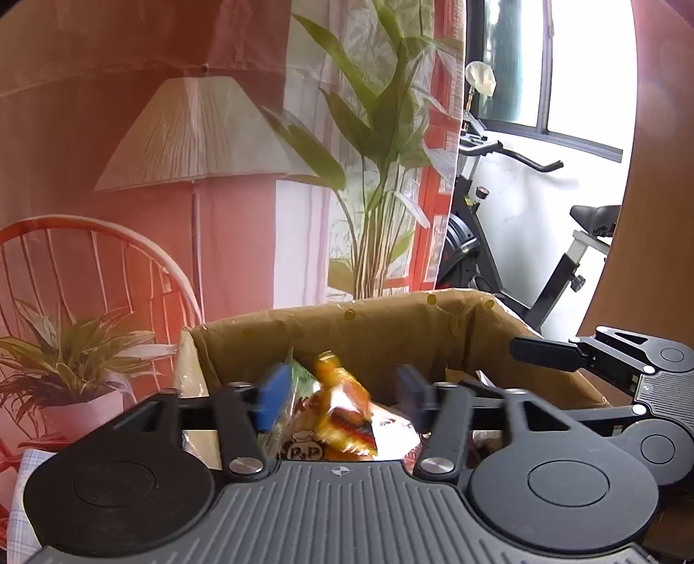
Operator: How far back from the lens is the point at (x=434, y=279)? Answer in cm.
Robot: approximately 69.8 centimetres
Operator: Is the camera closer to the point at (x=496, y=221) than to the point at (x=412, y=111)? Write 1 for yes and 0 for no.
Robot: 0
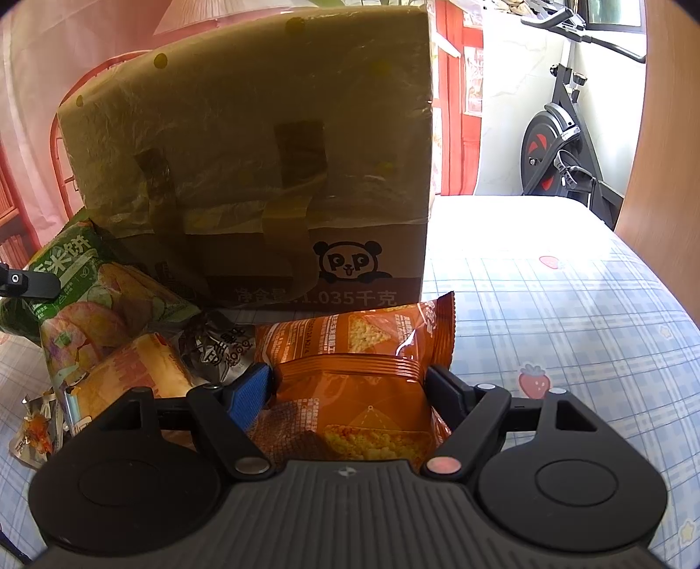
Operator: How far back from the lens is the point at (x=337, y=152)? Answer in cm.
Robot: approximately 17.6 centimetres
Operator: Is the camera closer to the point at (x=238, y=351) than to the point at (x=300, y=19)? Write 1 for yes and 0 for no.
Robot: 0
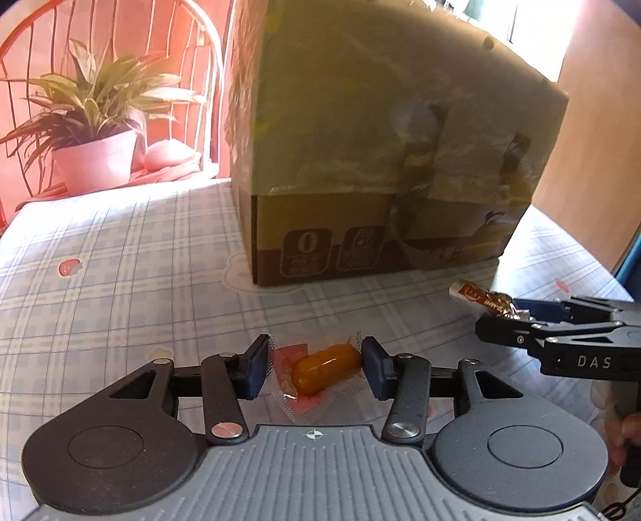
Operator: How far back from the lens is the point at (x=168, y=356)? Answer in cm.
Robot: approximately 17.3 centimetres
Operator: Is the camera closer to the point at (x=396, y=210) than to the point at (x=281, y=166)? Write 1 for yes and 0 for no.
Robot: 0
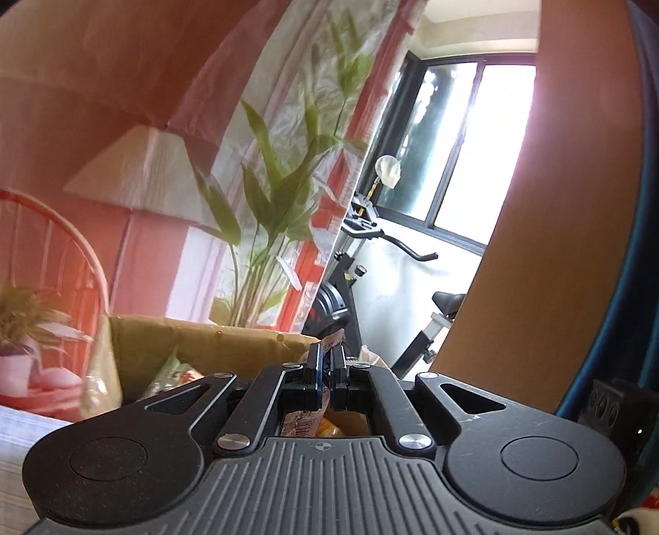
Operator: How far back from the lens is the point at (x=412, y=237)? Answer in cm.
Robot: approximately 152.3 centimetres
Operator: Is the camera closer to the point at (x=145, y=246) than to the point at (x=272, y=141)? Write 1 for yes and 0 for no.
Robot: 1
